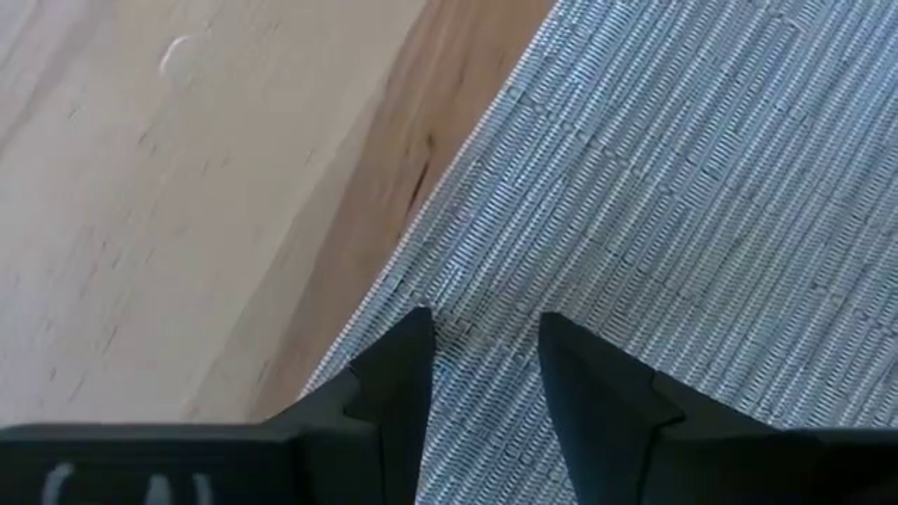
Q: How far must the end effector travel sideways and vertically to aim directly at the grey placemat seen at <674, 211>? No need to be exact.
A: 5cm to the right, 3cm up
